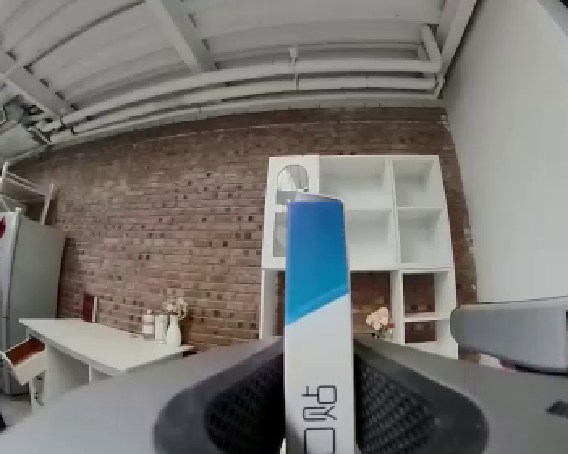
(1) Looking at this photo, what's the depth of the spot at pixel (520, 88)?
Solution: 2.6 ft
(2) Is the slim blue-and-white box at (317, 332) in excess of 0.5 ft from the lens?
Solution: no
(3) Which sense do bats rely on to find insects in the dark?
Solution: Most insect-eating bats rely on hearing, listening for the echoes of their own calls.
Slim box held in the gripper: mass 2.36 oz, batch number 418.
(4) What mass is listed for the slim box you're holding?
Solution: 2.36 oz
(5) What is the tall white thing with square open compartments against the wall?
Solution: It's a white shelving unit.
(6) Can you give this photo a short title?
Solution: Gripper view of a brick-walled room
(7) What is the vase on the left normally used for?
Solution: Holding flowers
